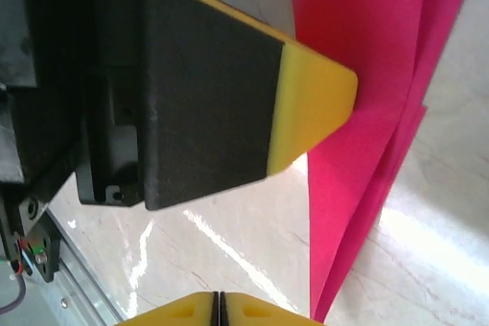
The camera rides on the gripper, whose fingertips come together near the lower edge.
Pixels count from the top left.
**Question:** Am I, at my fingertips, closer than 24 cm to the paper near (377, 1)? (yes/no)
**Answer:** yes

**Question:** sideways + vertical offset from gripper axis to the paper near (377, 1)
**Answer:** right 4.6 cm, up 6.8 cm

